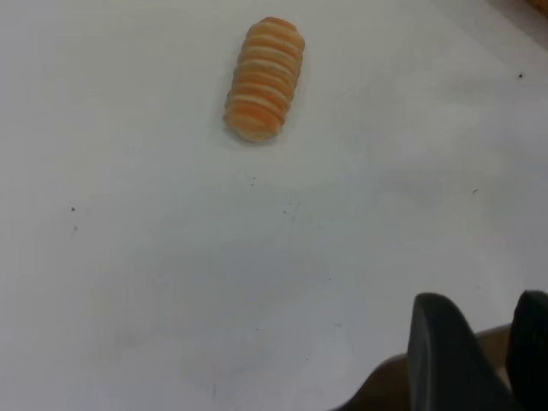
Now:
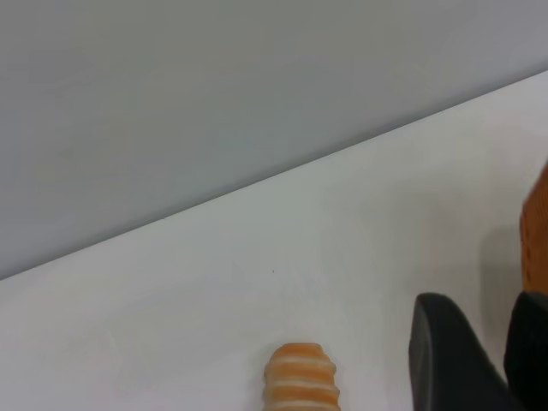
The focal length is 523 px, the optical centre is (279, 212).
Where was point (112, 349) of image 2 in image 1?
[126, 14]
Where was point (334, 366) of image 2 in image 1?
[303, 40]
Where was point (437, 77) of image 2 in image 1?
out of view
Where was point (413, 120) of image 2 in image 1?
out of view
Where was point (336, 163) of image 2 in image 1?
out of view
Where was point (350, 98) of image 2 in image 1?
out of view
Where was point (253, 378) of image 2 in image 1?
[236, 47]
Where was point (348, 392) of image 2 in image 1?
[311, 66]
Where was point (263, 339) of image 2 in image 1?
[250, 24]
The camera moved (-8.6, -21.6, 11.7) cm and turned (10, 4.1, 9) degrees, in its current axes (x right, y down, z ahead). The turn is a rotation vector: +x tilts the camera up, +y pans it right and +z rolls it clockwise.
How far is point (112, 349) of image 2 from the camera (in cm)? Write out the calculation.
In image 1: (126, 14)
Lens distortion: small
Corrected for the turn = (126, 14) rotated by (-10, -4.1, -9) degrees = (71, 137)
Disparity in y = 137 - 349 = -212 px
Pixels from centre = 137 - 212 = -75 px
Depth = (focal length * move down - pixels from centre * move ahead) / disparity = (523 * (-21.6) - (-75) * 11.7) / (-212) = (-11296.8 - (-877.5)) / (-212) = -10419.3 / (-212) = 49.1 cm
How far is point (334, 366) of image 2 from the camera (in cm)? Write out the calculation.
In image 1: (303, 40)
Lens distortion: small
Corrected for the turn = (303, 40) rotated by (-10, -4.1, -9) degrees = (246, 137)
Disparity in y = 137 - 366 = -229 px
Pixels from centre = 137 - 212 = -75 px
Depth = (focal length * move down - pixels from centre * move ahead) / disparity = (523 * (-21.6) - (-75) * 11.7) / (-229) = (-11296.8 - (-877.5)) / (-229) = -10419.3 / (-229) = 45.5 cm
